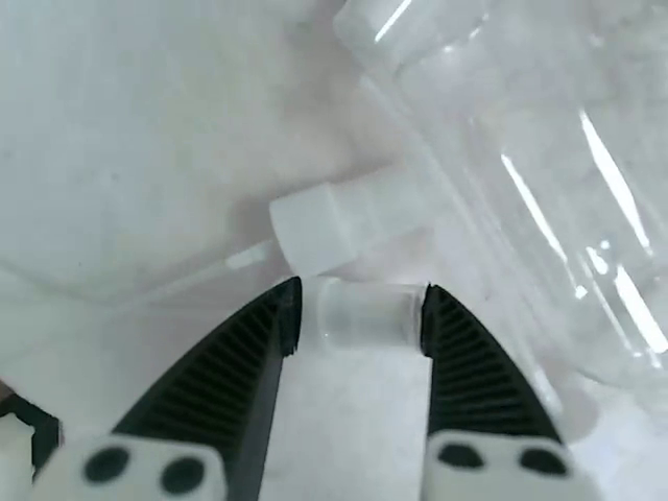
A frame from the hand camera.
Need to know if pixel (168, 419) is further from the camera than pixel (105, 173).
Nope
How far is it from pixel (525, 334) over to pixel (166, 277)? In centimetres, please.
Straight line: 11.9 cm.
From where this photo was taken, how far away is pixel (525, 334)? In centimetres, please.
Maybe 15.4 cm.
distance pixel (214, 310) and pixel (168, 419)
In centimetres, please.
Roughly 7.1 cm.
